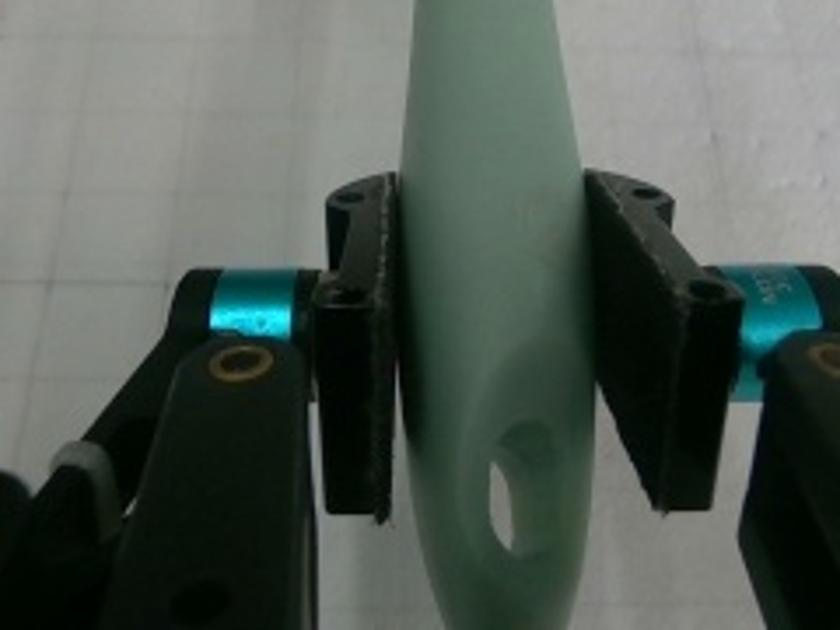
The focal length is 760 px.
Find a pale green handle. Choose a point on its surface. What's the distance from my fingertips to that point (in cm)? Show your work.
Where the fingertips would meet: at (472, 253), depth ~ 11.2 cm
Pale green handle: at (498, 376), depth ~ 7.6 cm
Forward = object depth - fingertip depth = 7.6 - 11.2 = -3.6 cm
Right of the fingertips ~ 0.0 cm
Down from the fingertips ~ 1.0 cm
Total distance = sqrt(forward**2 + right**2 + down**2) = sqrt((-3.6)**2 + 0.0**2 + 1.0**2) = 3.7 cm
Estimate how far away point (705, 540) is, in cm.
14.0
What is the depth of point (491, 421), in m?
0.075
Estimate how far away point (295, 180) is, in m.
0.164
